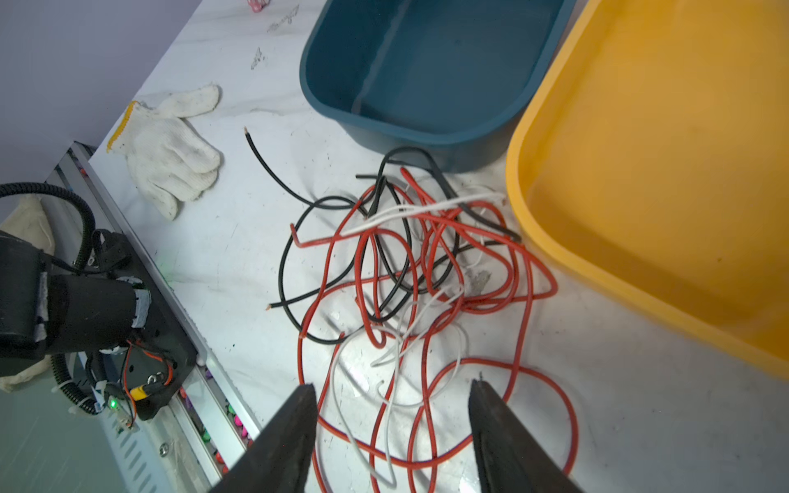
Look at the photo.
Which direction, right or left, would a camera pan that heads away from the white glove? right
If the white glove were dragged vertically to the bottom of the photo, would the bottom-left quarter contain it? yes
